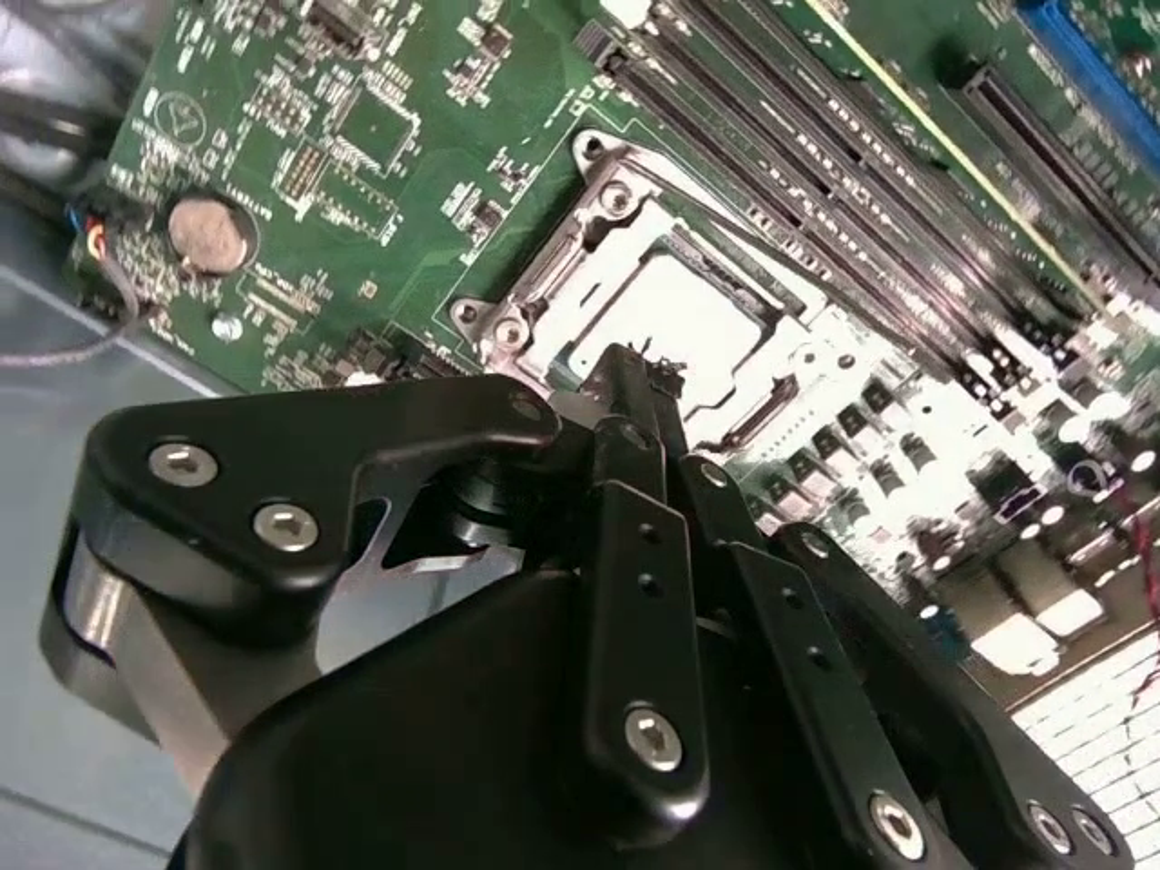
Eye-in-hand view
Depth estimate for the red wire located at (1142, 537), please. 20cm
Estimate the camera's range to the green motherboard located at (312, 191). 19cm
